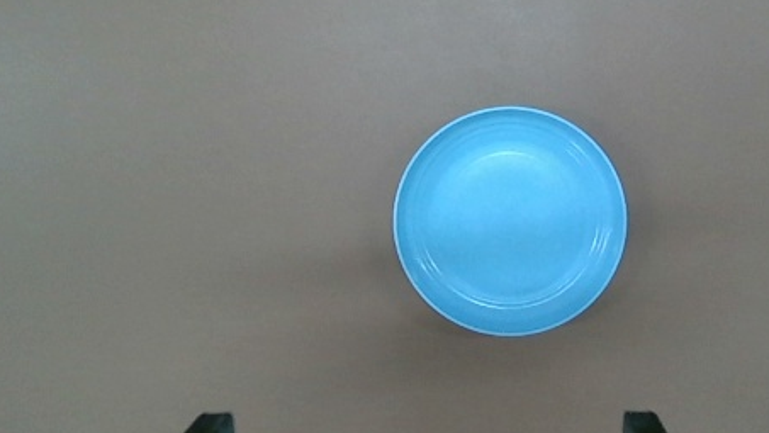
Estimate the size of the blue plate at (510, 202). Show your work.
Physical size ≈ 19.5 cm
Edges: (394, 221), (625, 221)
Size in the image = 625 - 394 = 231 px
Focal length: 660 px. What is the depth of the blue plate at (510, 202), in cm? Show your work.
Distance from the camera = focal length · physical size / size in the image = 660 · 19.5 / 231 = 55.7 cm
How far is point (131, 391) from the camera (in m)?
0.601
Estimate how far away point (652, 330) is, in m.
0.588
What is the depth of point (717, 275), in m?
0.583
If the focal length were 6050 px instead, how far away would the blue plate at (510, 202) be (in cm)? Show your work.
Distance from the camera = focal length · physical size / size in the image = 6050 · 19.5 / 231 = 510.7 cm
